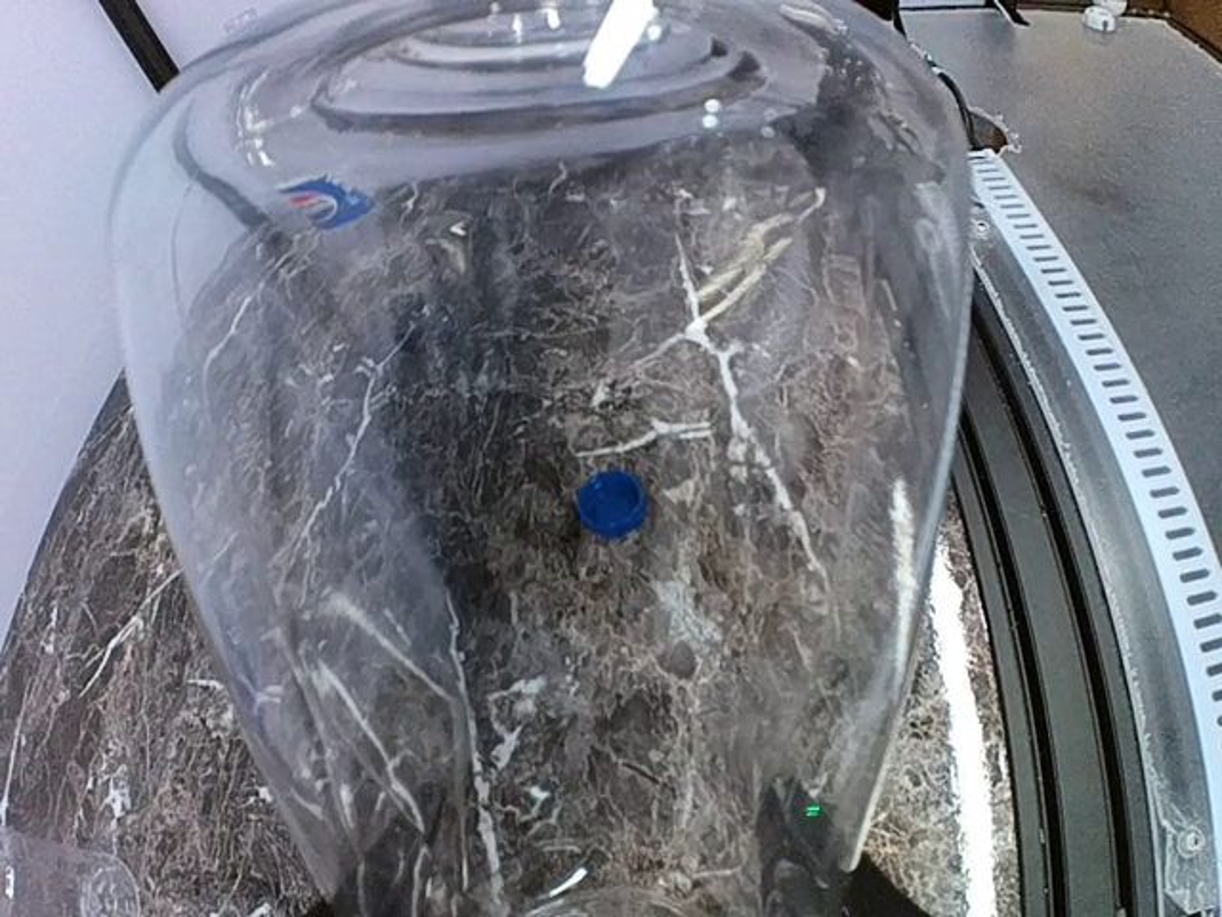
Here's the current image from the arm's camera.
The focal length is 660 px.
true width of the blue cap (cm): 3
